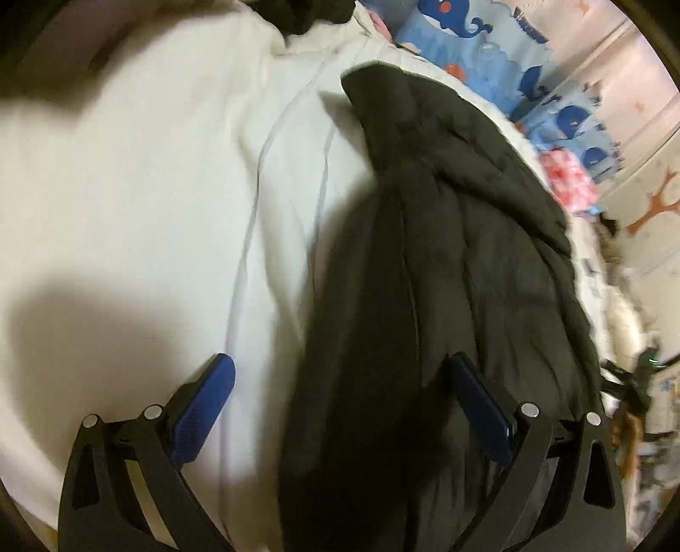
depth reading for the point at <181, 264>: 99 mm
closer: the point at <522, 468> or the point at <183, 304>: the point at <522, 468>
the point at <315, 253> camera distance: 143 mm
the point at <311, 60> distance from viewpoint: 344 mm
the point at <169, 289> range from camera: 93 mm
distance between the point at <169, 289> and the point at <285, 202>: 81 mm
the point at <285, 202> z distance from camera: 143 mm
